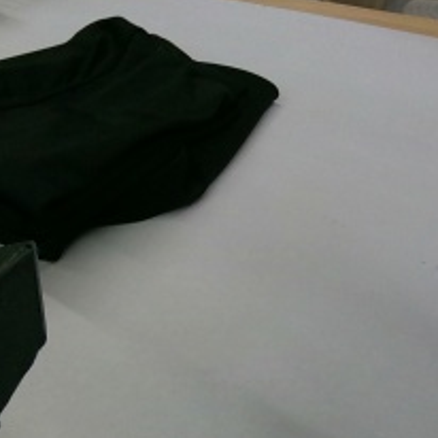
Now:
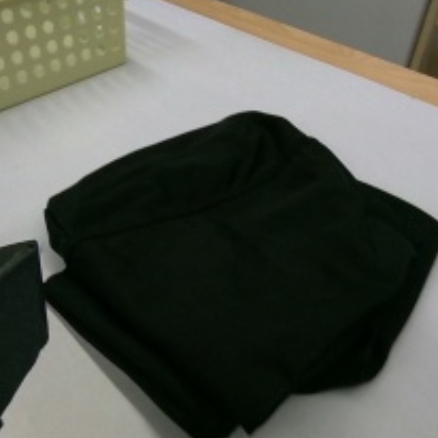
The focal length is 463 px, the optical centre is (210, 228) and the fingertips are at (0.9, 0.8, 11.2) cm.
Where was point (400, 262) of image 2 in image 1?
[213, 100]
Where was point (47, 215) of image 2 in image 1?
out of view
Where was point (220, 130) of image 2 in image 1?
[68, 41]
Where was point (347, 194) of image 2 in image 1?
[175, 64]
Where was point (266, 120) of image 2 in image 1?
[107, 22]
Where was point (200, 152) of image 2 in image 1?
[44, 56]
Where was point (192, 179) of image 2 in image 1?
[32, 75]
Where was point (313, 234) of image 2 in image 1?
[141, 98]
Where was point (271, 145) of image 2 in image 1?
[110, 42]
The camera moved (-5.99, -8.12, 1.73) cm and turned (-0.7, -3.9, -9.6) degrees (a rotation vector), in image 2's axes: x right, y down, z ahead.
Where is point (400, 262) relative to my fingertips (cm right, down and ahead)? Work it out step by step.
Same point in image 1: (213, 100)
Lens distortion: small
Corrected for the turn = (213, 100) rotated by (0.7, 3.9, 9.6) degrees = (266, 98)
Shift in y = 98 - 262 = -164 px
Pixels from centre = 98 - 228 = -130 px
Depth = (focal length * move down - pixels from centre * move ahead) / shift = (463 * (-8.12) - (-130) * 1.73) / (-164) = (-3759.56 - (-224.9)) / (-164) = -3534.66 / (-164) = 21.6 cm
Right of the camera = (x - centre x) * depth / focal length = (400 - 210) * 21.6 / 463 = 8.9 cm
Down from the camera = (y - centre y) * depth / focal length = (262 - 228) * 21.6 / 463 = 1.6 cm
From the fingertips = (right, down, depth) - fingertips = (8.9, 1.6, 21.6) - (0.9, 0.8, 11.2) = (8.0, 0.8, 10.4) cm
Would the fingertips close on that exact spot? no
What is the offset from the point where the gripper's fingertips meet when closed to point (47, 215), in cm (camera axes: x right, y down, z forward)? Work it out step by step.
Same point in image 1: out of view, so can't triangulate
Depth by eye ≈ 24.0 cm
Right of the camera = (x - centre x) * depth / focal length = (47 - 210) * 24.0 / 463 = -8.4 cm
Down from the camera = (y - centre y) * depth / focal length = (215 - 228) * 24.0 / 463 = -0.7 cm
From the fingertips = (right, down, depth) - fingertips = (-8.4, -0.7, 24.0) - (0.9, 0.8, 11.2) = (-9.3, -1.5, 12.8) cm
Would the fingertips close on that exact spot? no
